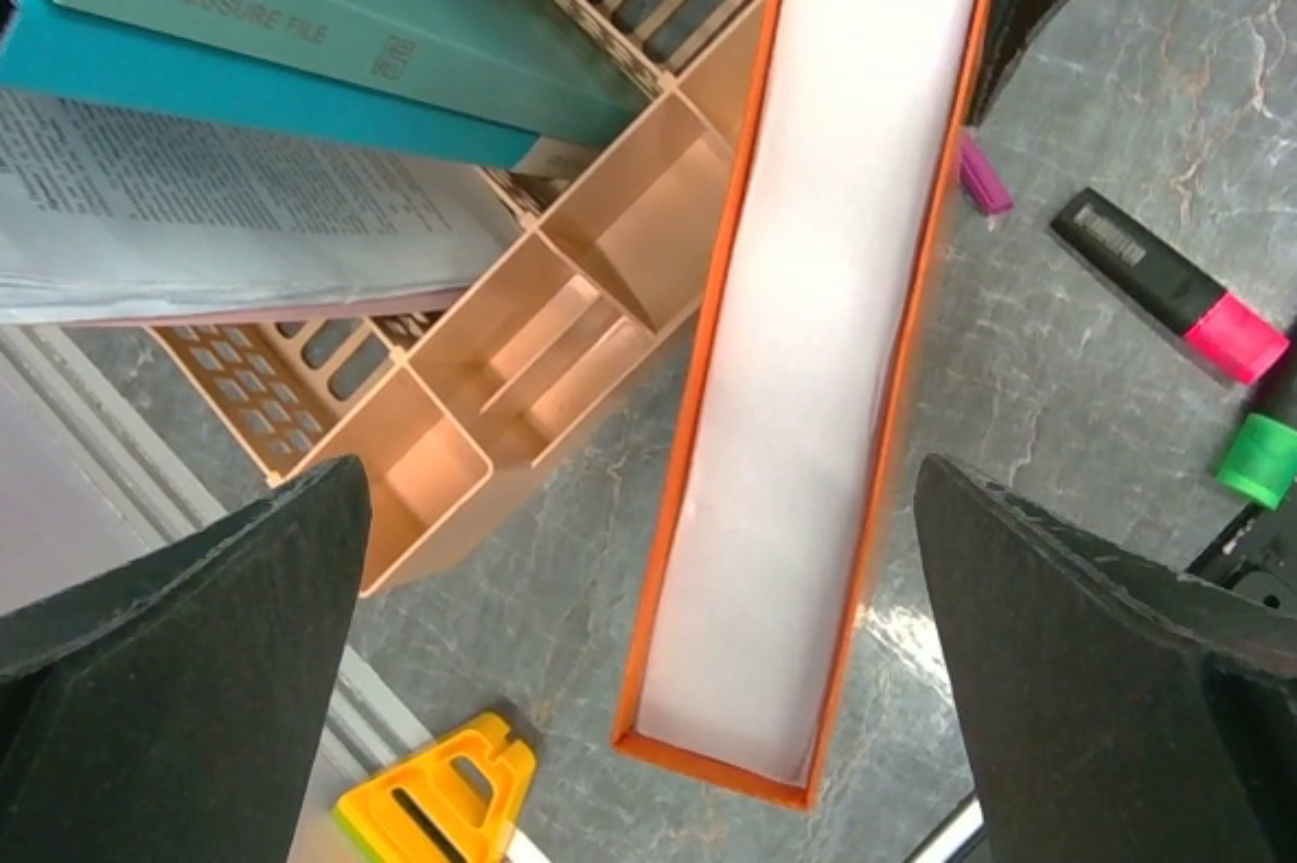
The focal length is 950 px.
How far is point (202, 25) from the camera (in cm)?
22.0
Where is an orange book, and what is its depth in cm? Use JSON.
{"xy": [873, 29], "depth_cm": 19.1}
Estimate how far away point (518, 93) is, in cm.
33.9
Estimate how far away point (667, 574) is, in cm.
20.2
